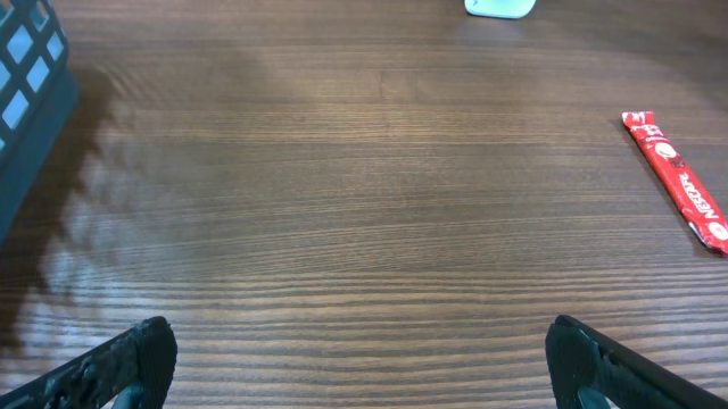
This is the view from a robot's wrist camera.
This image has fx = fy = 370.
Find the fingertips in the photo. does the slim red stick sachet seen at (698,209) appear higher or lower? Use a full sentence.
The slim red stick sachet seen at (698,209) is higher in the photo.
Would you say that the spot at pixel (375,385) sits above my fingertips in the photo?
No.
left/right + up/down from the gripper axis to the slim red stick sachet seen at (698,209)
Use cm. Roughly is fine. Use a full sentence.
The alignment correction needed for the slim red stick sachet seen at (698,209) in the gripper's own frame is 28 cm right and 6 cm down.
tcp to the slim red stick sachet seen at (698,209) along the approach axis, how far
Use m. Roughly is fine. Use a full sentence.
Projected onto the approach axis, the distance from the fingertips to the slim red stick sachet seen at (698,209) comes to 0.20 m.
